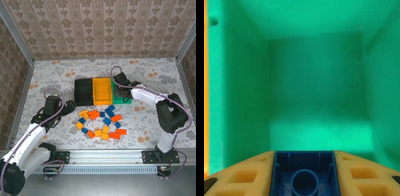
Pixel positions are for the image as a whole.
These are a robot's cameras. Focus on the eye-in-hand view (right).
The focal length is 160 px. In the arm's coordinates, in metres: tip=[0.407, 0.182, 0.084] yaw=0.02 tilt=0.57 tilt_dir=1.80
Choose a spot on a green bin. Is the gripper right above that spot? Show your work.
Green bin: at (313, 106)
Spot straight below the gripper: (303, 158)
Gap right in the image: about 0.003 m
Gap up in the image: about 0.035 m
Image right, in the arm's axes = (cos(yaw), sin(yaw)) = (cos(0.02), sin(0.02)) = (1.000, 0.020)
Image up, in the arm's axes = (-sin(yaw), cos(yaw)) = (-0.020, 1.000)
Move = gap right * image right + gap up * image up = 0.003 * (1.000, 0.020) + 0.035 * (-0.020, 1.000) = (0.002, 0.035) m
Goal = tip + move = (0.407, 0.182) + (0.002, 0.035) = (0.409, 0.217) m
Length of the move = sqrt(0.002^2 + 0.035^2) = 0.035 m
Lined up (within 0.02 m)? 0.035 >= 0.02, so no
